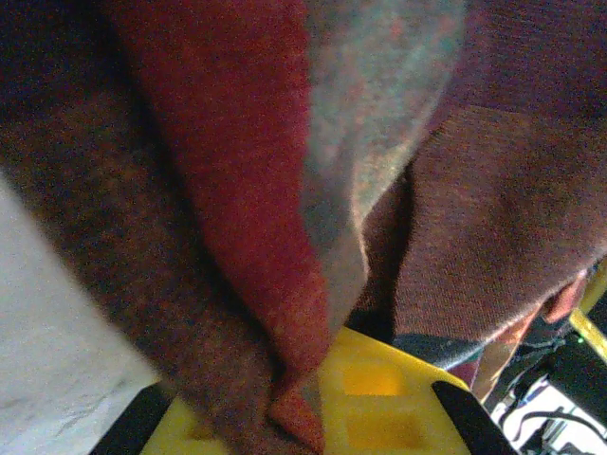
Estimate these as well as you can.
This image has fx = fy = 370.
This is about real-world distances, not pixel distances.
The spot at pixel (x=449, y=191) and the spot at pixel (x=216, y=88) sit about 0.060 metres from each other.
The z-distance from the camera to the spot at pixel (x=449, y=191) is 0.088 metres.
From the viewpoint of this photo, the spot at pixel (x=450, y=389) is 0.062 metres away.
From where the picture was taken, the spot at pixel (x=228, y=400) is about 0.059 metres away.
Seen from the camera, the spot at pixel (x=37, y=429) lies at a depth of 0.075 metres.
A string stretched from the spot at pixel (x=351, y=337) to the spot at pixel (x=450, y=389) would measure 0.023 metres.
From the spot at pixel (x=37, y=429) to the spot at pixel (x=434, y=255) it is 0.094 metres.
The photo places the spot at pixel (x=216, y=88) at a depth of 0.052 metres.
